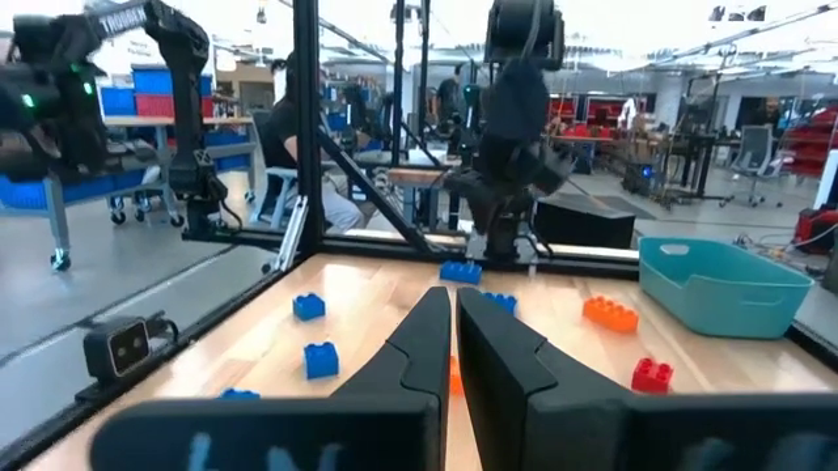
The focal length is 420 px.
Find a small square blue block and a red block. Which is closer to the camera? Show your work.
Small square blue block: at (309, 305), depth ~ 56.2 cm
Red block: at (652, 373), depth ~ 42.7 cm
Depths: 42.7 < 56.2
Closer: red block
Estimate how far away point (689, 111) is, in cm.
499.0
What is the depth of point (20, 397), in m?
1.687
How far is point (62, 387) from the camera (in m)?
1.746
